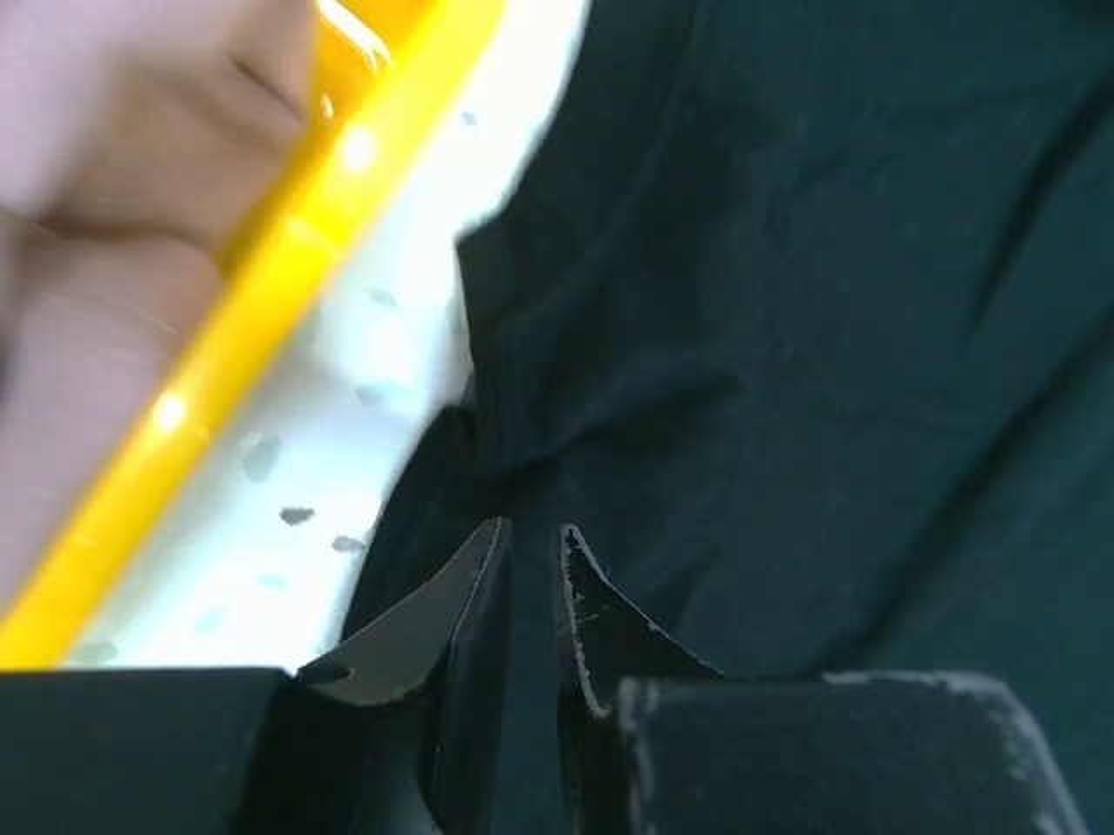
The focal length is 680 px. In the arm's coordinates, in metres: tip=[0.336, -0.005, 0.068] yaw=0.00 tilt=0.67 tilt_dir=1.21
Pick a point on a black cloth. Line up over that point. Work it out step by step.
Black cloth: pixel (791, 279)
Spot straight below the gripper: (495, 478)
Gap right in the picture ≈ 0.097 m
Gap up in the picture ≈ 0.054 m
Picture right, in the arm's axes = (cos(yaw), sin(yaw)) = (cos(0.00), sin(0.00)) = (1.000, 0.000)
Picture up, in the arm's axes = (-sin(yaw), cos(yaw)) = (0.000, 1.000)
Move = gap right × picture right + gap up × picture up = 0.097 × (1.000, 0.000) + 0.054 × (0.000, 1.000) = (0.097, 0.054) m
New position = tip + move = (0.336, -0.005) + (0.097, 0.054) = (0.433, 0.049) m
Length of the move = √(0.097² + 0.054²) = 0.111 m
Lined up before the move (within 0.02 m)? 0.111 ≥ 0.02, so no
